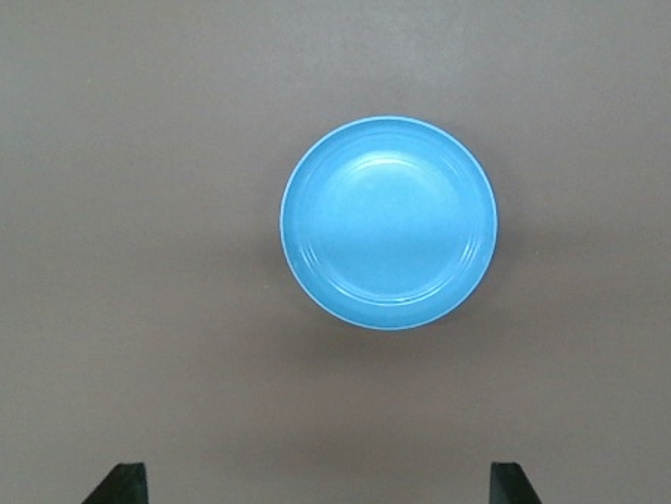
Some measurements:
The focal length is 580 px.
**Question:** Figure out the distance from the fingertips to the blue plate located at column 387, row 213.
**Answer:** 39.6 centimetres

